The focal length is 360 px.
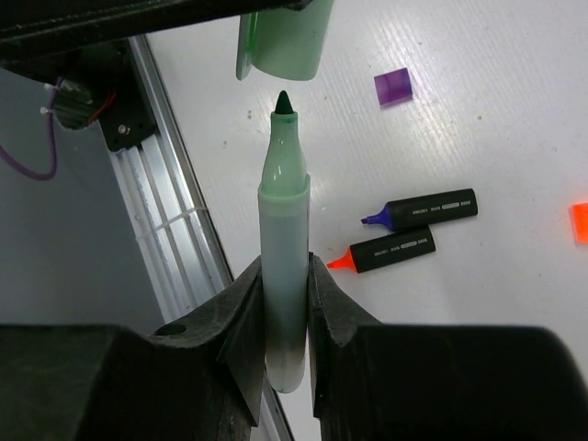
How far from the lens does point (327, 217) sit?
355mm

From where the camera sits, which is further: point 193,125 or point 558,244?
point 193,125

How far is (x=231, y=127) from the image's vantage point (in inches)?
15.36

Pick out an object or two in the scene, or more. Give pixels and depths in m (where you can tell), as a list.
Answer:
- orange cap [579, 222]
- purple cap [393, 87]: 0.324 m
- orange-tipped pen [390, 250]: 0.323 m
- purple-tipped pen [423, 209]: 0.314 m

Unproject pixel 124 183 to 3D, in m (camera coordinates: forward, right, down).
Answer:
(0.433, -0.213, -0.042)

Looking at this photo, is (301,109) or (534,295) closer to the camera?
(534,295)

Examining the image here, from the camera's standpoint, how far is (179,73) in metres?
0.412

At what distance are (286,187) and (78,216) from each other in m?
0.461

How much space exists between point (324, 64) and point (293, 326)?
0.331 m

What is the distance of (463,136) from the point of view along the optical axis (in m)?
0.316

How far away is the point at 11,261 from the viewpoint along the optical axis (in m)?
0.500

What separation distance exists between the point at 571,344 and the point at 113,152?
19.71 inches

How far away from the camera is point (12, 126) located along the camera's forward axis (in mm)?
497

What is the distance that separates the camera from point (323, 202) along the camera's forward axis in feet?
1.171

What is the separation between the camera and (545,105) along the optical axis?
297mm

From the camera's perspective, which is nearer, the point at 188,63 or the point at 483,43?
the point at 483,43

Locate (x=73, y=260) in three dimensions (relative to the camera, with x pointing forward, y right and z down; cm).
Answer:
(46.2, -29.5, 5.4)

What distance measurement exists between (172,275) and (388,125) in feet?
0.934
